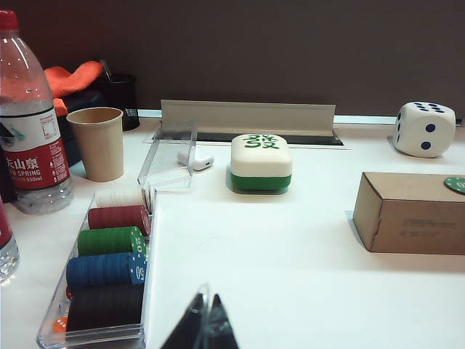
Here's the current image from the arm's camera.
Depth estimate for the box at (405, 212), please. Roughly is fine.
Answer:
341 millimeters
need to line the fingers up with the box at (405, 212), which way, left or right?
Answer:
right
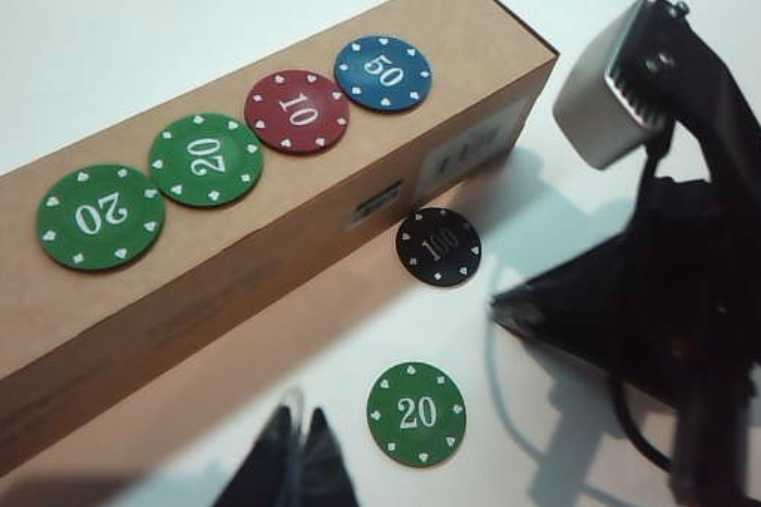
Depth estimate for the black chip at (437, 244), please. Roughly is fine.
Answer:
304 millimeters
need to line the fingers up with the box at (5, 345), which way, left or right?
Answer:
left
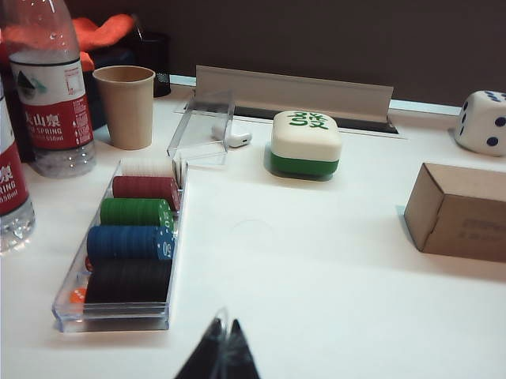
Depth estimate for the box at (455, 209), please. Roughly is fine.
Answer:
327 millimeters
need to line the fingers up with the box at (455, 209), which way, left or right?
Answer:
right
